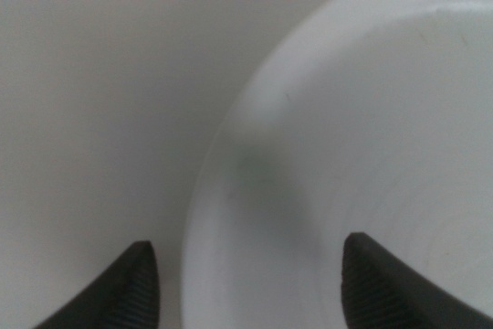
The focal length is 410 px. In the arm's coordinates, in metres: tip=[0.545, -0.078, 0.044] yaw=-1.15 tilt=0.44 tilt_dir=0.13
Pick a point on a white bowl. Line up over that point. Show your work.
White bowl: pixel (372, 143)
Going straight down, the gripper lands at: (252, 260)
Gap right in the image ≈ 0.041 m
Gap up in the image ≈ 0.035 m
Image right, in the arm's axes = (cos(yaw), sin(yaw)) = (cos(-1.15), sin(-1.15)) = (0.408, -0.913)
Image up, in the arm's axes = (-sin(yaw), cos(yaw)) = (0.913, 0.408)
Move = gap right × image right + gap up × image up = 0.041 × (0.408, -0.913) + 0.035 × (0.913, 0.408) = (0.049, -0.023) m
Goal = tip + move = (0.545, -0.078) + (0.049, -0.023) = (0.594, -0.101) m
Distance to move = √(0.049² + (-0.023)²) = 0.054 m
Lined up before the move (within 0.02 m)? 0.054 ≥ 0.02, so no
